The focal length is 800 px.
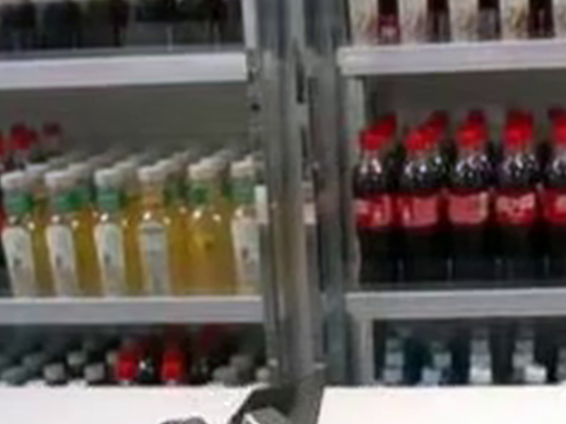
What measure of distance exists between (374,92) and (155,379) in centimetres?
59.2

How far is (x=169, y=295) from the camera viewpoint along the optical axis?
1.27m

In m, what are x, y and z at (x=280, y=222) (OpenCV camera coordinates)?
(0.001, 0.015, 1.115)

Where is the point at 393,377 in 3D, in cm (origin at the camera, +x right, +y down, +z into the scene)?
(17.5, 25.9, 124.9)

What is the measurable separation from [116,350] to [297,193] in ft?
1.87

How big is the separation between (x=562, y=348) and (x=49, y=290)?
0.81m

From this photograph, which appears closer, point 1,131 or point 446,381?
point 446,381

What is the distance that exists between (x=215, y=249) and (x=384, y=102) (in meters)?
0.40

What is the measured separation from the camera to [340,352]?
3.829 ft

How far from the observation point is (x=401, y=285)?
117.0cm

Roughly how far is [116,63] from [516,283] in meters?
0.67

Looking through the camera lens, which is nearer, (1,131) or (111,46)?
(111,46)

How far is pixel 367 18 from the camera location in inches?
45.62

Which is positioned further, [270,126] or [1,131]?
[1,131]

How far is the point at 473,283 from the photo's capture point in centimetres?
114.6

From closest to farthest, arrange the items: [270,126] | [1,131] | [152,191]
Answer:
[270,126] → [152,191] → [1,131]

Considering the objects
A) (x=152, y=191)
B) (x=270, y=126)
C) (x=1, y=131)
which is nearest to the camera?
(x=270, y=126)

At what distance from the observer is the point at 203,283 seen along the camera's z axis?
1.26 metres

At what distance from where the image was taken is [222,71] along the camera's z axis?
47.50 inches

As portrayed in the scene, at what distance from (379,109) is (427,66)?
10.83 inches

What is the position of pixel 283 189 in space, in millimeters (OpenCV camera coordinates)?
(5, -30, 1100)

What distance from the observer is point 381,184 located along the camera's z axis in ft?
3.80

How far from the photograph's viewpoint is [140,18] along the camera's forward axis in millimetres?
1272
